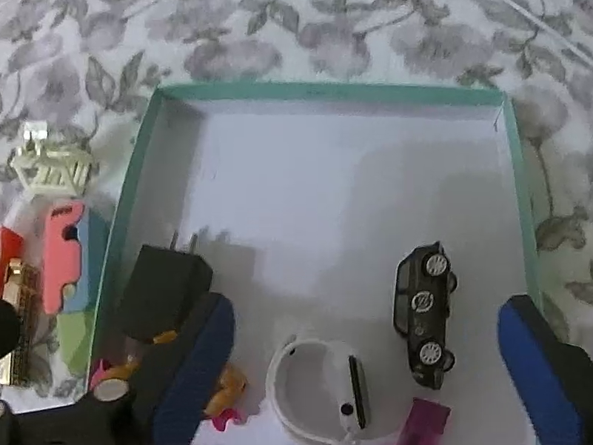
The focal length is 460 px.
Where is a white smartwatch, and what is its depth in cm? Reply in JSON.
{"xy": [321, 393], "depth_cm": 21.9}
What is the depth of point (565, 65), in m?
0.333
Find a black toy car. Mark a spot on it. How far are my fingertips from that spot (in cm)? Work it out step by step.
Where the fingertips would meet: pixel (366, 303), depth ~ 12.9 cm
Black toy car: pixel (426, 315), depth ~ 21.0 cm
Forward = object depth - fingertip depth = 21.0 - 12.9 = 8.1 cm
Right of the fingertips ~ 3.0 cm
Down from the fingertips ~ 2.9 cm
Total distance = sqrt(forward**2 + right**2 + down**2) = sqrt(8.1**2 + 3.0**2 + 2.9**2) = 9.1 cm
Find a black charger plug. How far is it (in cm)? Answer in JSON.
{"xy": [166, 286], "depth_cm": 21.6}
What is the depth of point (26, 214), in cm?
25.4
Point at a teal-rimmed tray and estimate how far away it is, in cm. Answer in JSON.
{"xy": [528, 249], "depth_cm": 23.6}
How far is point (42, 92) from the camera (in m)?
0.311
